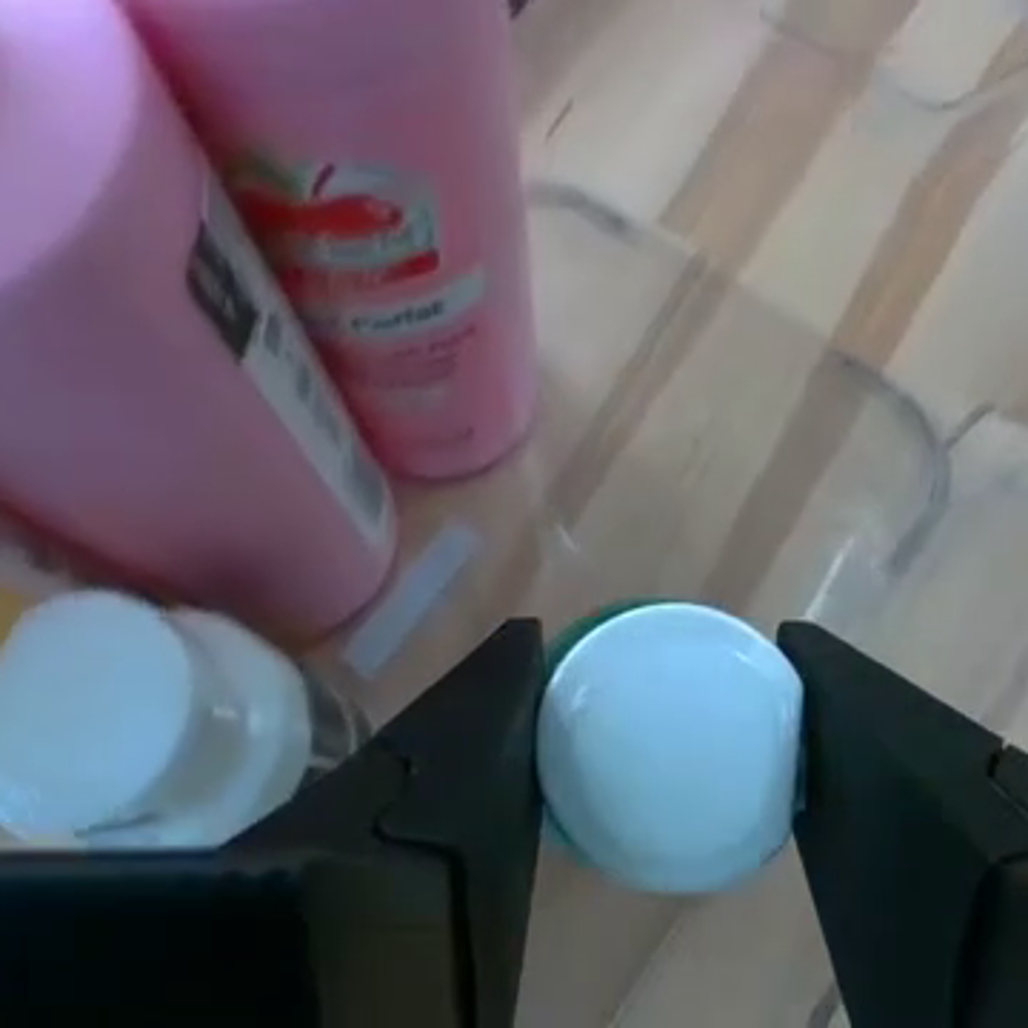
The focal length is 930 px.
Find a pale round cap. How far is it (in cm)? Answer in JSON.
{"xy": [675, 698], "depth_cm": 9.0}
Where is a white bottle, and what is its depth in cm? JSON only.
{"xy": [149, 729], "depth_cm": 10.6}
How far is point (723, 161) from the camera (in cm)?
25.6
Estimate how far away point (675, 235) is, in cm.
24.8
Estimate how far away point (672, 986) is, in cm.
18.8
